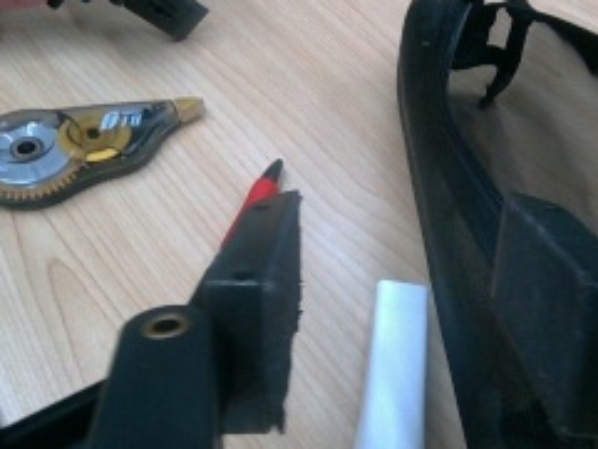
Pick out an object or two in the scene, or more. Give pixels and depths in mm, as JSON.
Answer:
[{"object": "white tube", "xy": [385, 400], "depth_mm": 176}]

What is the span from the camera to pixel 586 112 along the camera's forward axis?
28.6cm

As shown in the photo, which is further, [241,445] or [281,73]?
[281,73]

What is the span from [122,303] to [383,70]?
0.187m

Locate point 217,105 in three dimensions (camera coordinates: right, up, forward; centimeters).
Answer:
(-4.1, 6.1, 27.9)

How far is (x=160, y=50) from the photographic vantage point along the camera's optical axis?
30.4 cm

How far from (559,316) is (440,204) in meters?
0.101

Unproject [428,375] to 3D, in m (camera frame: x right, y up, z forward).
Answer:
(0.048, -0.055, 0.195)

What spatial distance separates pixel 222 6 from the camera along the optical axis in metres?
0.333

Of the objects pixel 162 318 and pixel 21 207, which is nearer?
pixel 162 318

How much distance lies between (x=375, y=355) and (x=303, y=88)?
15.8 cm

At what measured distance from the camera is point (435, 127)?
18.6 cm

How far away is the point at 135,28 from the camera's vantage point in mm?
315

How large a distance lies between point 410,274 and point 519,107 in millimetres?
130

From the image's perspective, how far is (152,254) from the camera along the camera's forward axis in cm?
22.4

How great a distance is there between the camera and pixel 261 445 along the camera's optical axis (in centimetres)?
18.1

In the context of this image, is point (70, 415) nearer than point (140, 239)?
Yes

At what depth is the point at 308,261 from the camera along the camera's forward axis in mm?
225
